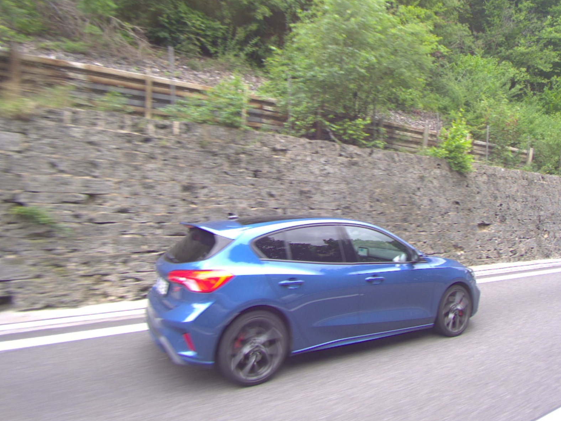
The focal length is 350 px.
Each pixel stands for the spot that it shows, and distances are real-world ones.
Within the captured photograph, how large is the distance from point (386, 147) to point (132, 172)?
6457 millimetres

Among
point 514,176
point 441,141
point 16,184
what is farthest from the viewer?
point 514,176

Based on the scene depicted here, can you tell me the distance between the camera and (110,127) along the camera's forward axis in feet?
20.5

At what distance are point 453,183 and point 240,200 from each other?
668 centimetres

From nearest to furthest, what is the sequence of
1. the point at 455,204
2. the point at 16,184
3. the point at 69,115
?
the point at 16,184 < the point at 69,115 < the point at 455,204

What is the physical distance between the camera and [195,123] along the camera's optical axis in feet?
22.7

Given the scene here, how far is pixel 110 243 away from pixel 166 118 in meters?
5.34

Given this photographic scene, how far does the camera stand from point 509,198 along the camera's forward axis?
1138 cm

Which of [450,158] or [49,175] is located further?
[450,158]

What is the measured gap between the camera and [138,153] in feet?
20.8

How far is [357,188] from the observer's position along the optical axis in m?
8.37

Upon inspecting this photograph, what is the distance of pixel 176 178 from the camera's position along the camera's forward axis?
6.49m

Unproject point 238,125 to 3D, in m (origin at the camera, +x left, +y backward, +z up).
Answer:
(0.95, -8.23, 1.88)

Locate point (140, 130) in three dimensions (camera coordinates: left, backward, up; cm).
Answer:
(248, -645, 136)

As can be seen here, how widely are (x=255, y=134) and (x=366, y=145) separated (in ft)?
10.3

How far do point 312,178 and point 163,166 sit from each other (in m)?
3.12

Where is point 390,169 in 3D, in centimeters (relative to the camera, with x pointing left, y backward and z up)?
(-291, -912, 104)

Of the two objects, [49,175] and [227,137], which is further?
[227,137]

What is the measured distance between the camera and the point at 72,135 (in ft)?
19.5

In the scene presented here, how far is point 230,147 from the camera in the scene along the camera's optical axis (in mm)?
7138

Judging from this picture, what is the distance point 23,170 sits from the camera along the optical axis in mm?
5519

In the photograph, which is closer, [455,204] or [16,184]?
[16,184]

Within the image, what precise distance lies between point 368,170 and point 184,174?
4.50 meters
